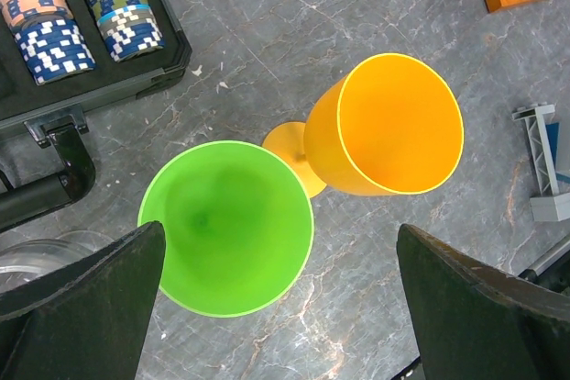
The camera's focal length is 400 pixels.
Q1. Suppose a toss meant for the green cup at (242, 263) hit the orange cup at (377, 142) instead. Did it go wide to the right or left of the target, as seen by the camera?
A1. right

Q2. Working leftmost-first in the camera view, which should be grasped before the other, the green cup at (242, 263) or the orange cup at (377, 142)?
A2. the green cup

Q3. If y increases upward from the bottom of the image, is the y of the orange cup at (377, 142) minus the y of the green cup at (242, 263) positive or negative?
A3. positive

